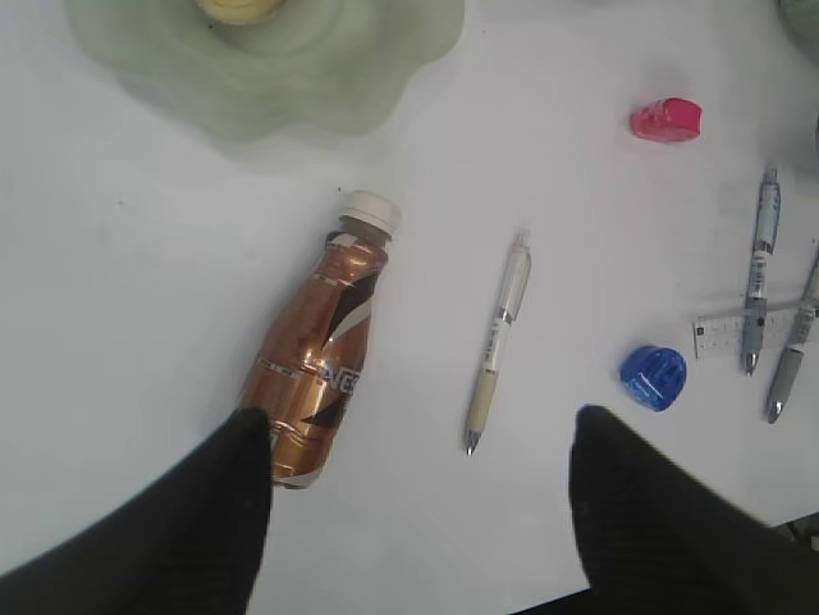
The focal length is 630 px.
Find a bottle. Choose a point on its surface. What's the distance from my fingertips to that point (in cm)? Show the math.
Where the fingertips would meet: pixel (422, 452), depth ≈ 12.0 cm
Bottle: pixel (305, 372), depth ≈ 32.7 cm
Forward = object depth - fingertip depth = 32.7 - 12.0 = 20.7 cm
Right of the fingertips ≈ -5.7 cm
Down from the fingertips ≈ 1.3 cm
Total distance = √(forward² + right² + down²) = √(20.7² + (-5.7)² + 1.3²) = 21.5 cm
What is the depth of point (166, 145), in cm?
36.5
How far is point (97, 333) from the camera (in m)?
0.36
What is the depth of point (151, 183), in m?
0.36
